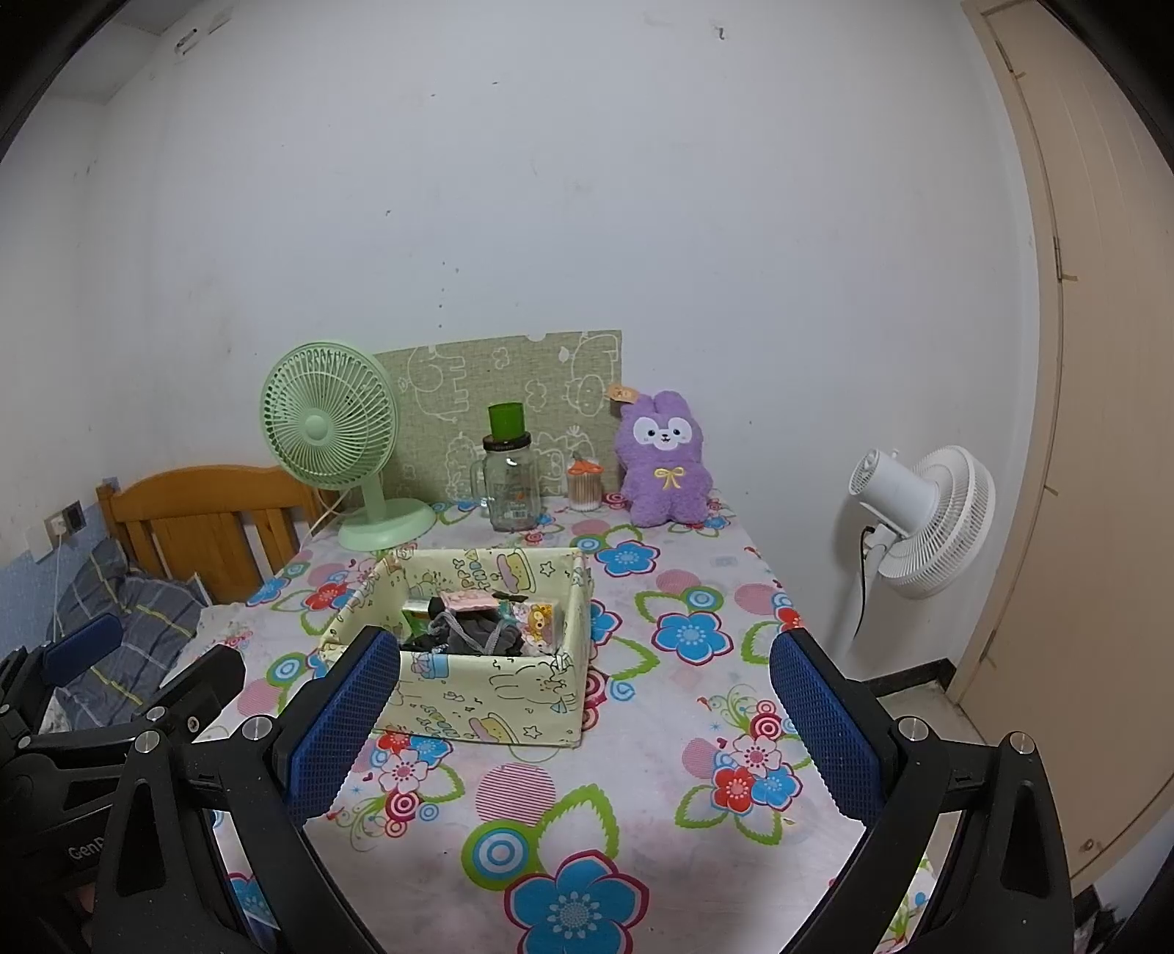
If the purple plush rabbit were stacked directly on top of the green desk fan at <328, 402>, which way would the purple plush rabbit have to shift sideways in the image: right or left?
left
Suppose a pointer is wrongly resting on the white fan at <935, 511> instead of the purple plush rabbit. To fix it, should it slide right or left in the picture?
left
